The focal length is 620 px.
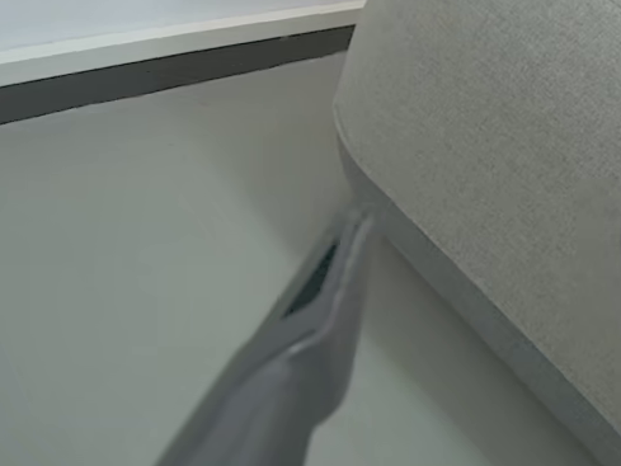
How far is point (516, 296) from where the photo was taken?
1.372 feet

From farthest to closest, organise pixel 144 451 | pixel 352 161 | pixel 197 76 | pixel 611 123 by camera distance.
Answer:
pixel 197 76 > pixel 352 161 > pixel 144 451 > pixel 611 123

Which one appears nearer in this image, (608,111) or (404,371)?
(608,111)

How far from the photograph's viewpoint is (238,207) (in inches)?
23.70

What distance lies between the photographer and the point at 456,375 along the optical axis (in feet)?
1.745

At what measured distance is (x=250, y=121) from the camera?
0.682 metres

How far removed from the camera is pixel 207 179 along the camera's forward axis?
2.022 feet

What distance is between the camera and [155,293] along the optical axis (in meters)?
0.528

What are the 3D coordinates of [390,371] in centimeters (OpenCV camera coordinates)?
(6.7, 11.4, 52.2)

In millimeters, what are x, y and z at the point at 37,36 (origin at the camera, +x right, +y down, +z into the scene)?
(-217, -162, 565)

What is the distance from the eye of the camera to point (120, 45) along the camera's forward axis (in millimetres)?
602

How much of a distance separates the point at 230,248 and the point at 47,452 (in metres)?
0.200

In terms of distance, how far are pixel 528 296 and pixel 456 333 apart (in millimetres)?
158

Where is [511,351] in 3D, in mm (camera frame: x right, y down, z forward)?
(150, 91, 458)

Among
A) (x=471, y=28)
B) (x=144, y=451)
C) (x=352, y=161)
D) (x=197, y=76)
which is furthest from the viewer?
(x=197, y=76)

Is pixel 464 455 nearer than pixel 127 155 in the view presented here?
Yes

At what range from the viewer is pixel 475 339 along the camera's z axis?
21.91 inches

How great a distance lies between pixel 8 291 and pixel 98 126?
0.186 metres

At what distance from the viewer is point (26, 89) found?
0.591 meters

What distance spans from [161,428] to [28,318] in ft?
0.404

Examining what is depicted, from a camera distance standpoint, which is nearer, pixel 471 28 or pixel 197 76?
pixel 471 28

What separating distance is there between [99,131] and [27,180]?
0.082 m

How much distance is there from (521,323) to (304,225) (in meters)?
0.246
